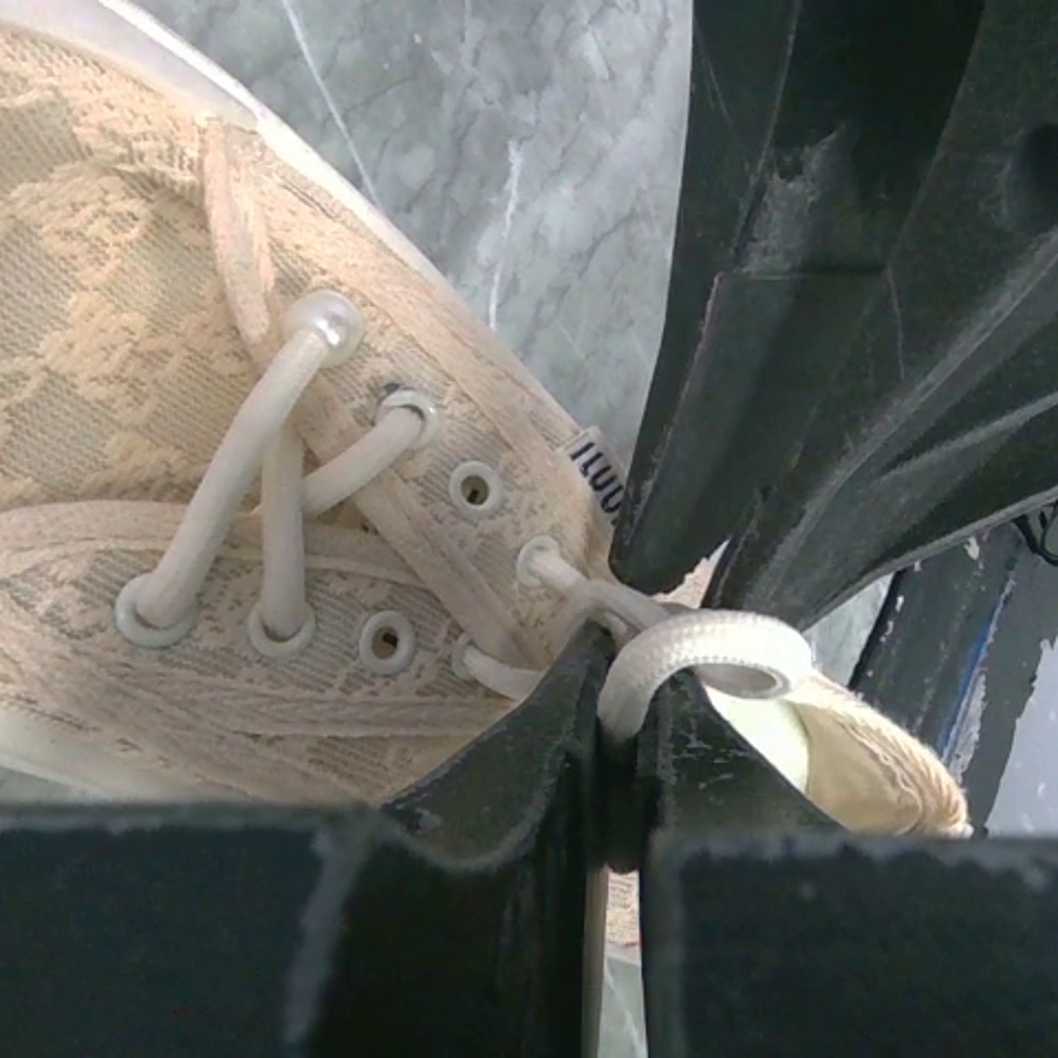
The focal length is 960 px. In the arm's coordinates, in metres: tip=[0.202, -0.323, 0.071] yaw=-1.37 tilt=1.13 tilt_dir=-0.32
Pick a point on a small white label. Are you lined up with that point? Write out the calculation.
Small white label: pixel (583, 450)
Where the gripper would land if lowered straight down: (590, 641)
Offset right in the image ~ -0.004 m
Offset up in the image ~ 0.031 m
Image right, in the arm's axes = (cos(yaw), sin(yaw)) = (cos(-1.37), sin(-1.37)) = (0.199, -0.980)
Image up, in the arm's axes = (-sin(yaw), cos(yaw)) = (0.980, 0.199)
Move = offset right * image right + offset up * image up = -0.004 * (0.199, -0.980) + 0.031 * (0.980, 0.199) = (0.030, 0.010) m
Goal = tip + move = (0.202, -0.323) + (0.030, 0.010) = (0.232, -0.313) m
Length of the move = sqrt(0.030**2 + 0.010**2) = 0.032 m
Lined up (within 0.02 m)? 0.032 >= 0.02, so no
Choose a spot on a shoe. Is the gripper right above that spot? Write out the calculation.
Shoe: pixel (179, 534)
Where the gripper would land if lowered straight down: (590, 641)
Offset right in the image ~ -0.064 m
Offset up in the image ~ 0.016 m
Image right, in the arm's axes = (cos(yaw), sin(yaw)) = (cos(-1.37), sin(-1.37)) = (0.199, -0.980)
Image up, in the arm's axes = (-sin(yaw), cos(yaw)) = (0.980, 0.199)
Move = offset right * image right + offset up * image up = -0.064 * (0.199, -0.980) + 0.016 * (0.980, 0.199) = (0.003, 0.066) m
Goal = tip + move = (0.202, -0.323) + (0.003, 0.066) = (0.205, -0.257) m
Length of the move = sqrt(0.003**2 + 0.066**2) = 0.066 m
Lined up (within 0.02 m)? 0.066 >= 0.02, so no
